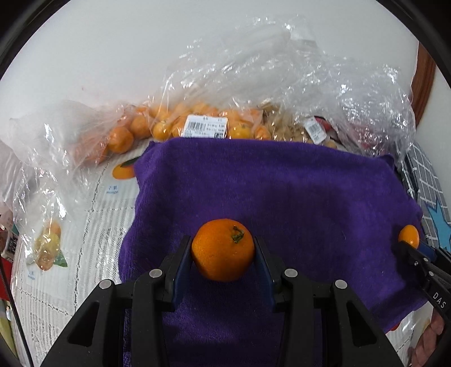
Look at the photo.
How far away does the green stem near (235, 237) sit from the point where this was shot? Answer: 101 millimeters
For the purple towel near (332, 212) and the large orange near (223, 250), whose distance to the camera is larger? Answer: the purple towel
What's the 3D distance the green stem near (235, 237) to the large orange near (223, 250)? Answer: 11 millimeters
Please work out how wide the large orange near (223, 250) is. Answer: 38 millimeters
